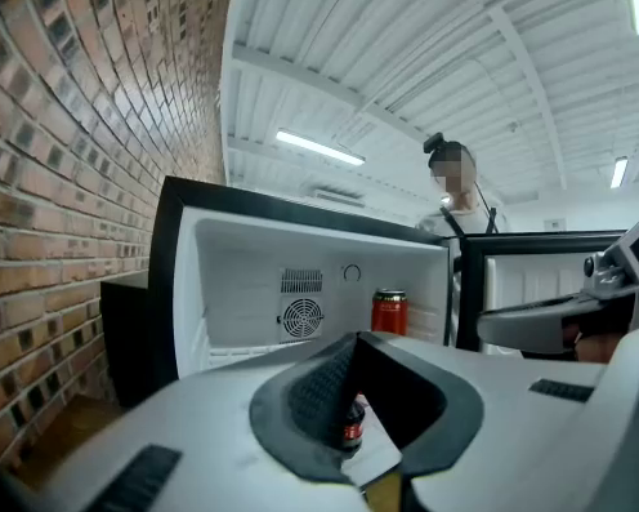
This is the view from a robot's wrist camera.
Between point [451, 246] and point [411, 115], the greater distance from the camera belongs to point [411, 115].
From where the picture was taken, point [299, 328] is about 0.4 m away.
Measured from the camera, point [318, 187] is 3.7 m away.
